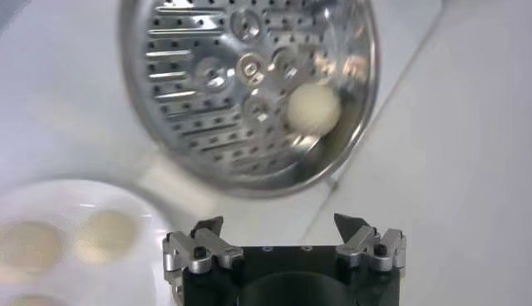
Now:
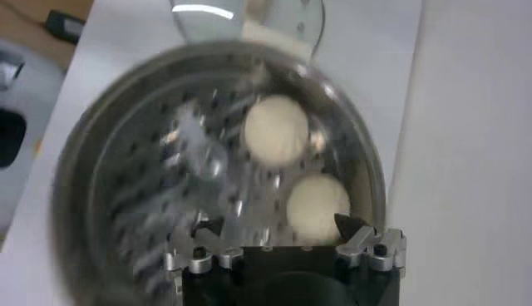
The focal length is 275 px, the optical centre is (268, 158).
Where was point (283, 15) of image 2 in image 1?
out of view
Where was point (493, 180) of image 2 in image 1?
[448, 142]
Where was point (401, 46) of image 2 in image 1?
[413, 24]
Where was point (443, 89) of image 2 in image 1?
[433, 68]
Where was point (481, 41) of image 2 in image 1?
[476, 37]
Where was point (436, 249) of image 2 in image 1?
[388, 186]
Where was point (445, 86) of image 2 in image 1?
[436, 66]
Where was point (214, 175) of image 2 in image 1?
[253, 34]
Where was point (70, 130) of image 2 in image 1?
out of view
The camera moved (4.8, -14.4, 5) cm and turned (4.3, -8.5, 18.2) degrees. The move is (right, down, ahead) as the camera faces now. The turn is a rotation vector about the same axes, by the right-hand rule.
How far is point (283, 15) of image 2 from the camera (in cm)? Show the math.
In image 1: out of view, so can't triangulate
Depth by eye: about 50.8 cm
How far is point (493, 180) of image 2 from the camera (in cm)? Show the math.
In image 1: (448, 142)
Lens distortion: small
Without the rotation = (448, 142) rotated by (-4.3, 8.5, -18.2) degrees = (497, 94)
Parallax in y = 94 - 180 = -86 px
Pixels from centre = 94 - 158 = -64 px
Depth = (focal length * move down - pixels from centre * move ahead) / parallax = (275 * (-14.4) - (-64) * 5) / (-86) = (-3960 - (-320)) / (-86) = -3640 / (-86) = 42.3 cm
